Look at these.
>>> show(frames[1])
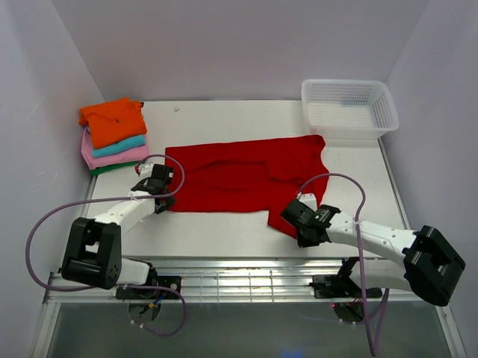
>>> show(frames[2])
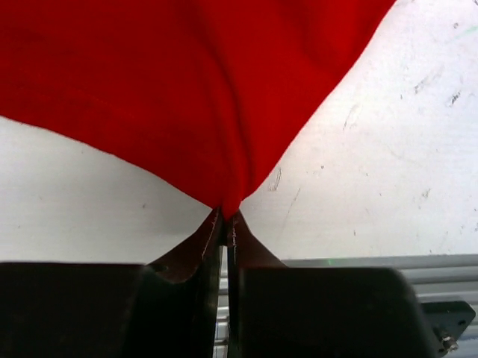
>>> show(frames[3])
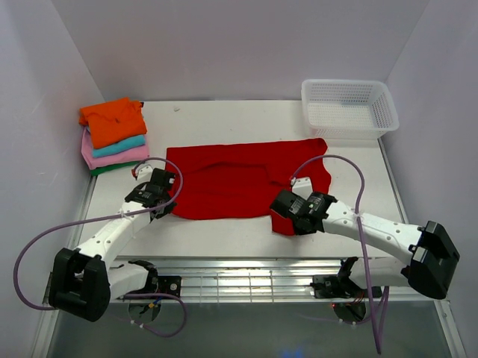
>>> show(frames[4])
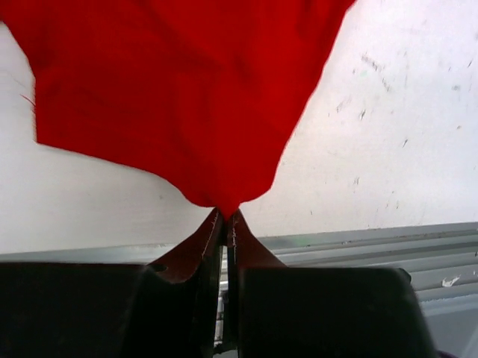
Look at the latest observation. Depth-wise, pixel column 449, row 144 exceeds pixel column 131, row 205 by 1.7 in.
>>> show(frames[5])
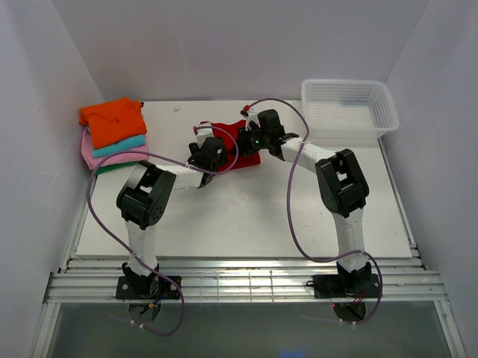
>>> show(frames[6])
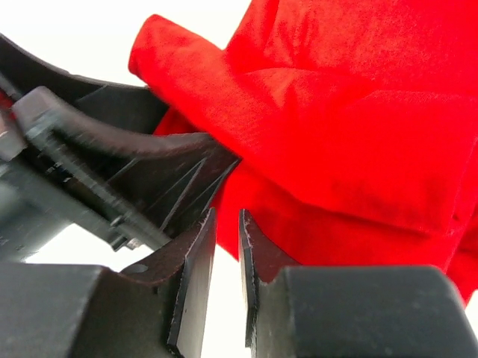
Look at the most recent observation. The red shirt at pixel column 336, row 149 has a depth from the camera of 5.3 in.
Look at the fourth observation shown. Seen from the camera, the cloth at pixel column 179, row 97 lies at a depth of 7.2 in.
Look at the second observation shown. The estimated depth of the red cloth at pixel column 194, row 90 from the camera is 4.7 in.
